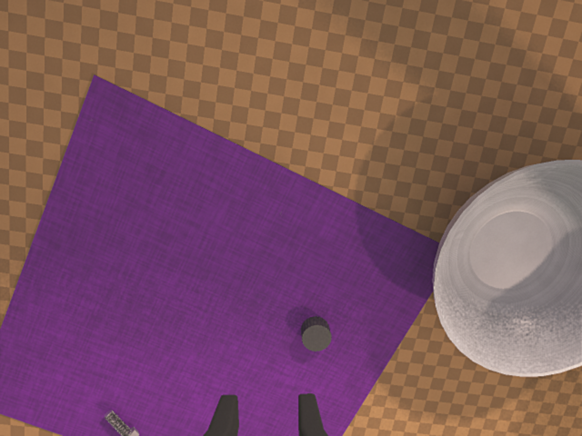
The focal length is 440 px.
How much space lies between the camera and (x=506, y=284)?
0.433m

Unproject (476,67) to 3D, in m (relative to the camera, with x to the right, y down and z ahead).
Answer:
(0.161, -0.130, 0.382)

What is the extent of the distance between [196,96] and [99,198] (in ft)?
0.417

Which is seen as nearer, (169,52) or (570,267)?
(169,52)

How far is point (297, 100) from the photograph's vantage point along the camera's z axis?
1.257 feet

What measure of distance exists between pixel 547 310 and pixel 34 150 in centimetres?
49.7

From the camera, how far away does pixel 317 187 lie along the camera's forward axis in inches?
15.85

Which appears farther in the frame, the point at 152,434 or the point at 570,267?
the point at 152,434

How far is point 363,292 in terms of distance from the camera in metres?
0.433

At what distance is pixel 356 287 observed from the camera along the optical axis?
1.416ft

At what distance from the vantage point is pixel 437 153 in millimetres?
401

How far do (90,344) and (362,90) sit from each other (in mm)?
355

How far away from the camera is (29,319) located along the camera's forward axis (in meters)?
0.426

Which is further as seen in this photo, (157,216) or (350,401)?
(350,401)

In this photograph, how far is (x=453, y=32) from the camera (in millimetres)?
373

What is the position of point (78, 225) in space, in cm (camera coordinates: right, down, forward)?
(-19.4, 0.7, 40.3)

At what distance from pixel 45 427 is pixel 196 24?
42.8 centimetres
